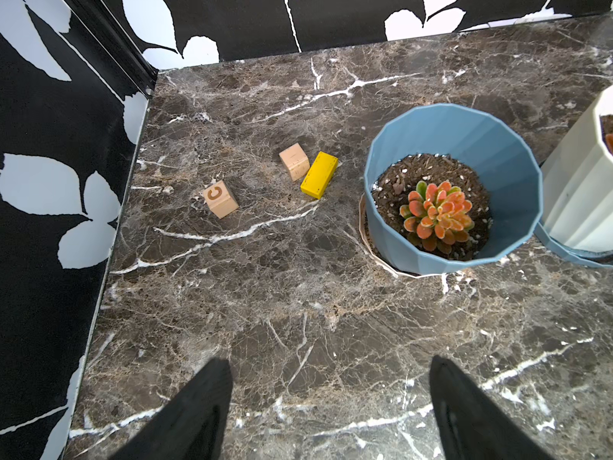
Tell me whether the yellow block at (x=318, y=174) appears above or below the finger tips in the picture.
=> The yellow block at (x=318, y=174) appears above the finger tips in the picture.
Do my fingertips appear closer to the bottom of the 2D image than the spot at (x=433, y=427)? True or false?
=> False.
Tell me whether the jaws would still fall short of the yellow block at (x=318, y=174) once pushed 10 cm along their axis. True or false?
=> True
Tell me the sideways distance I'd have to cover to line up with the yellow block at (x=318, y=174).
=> Estimate: 0.014 m left.
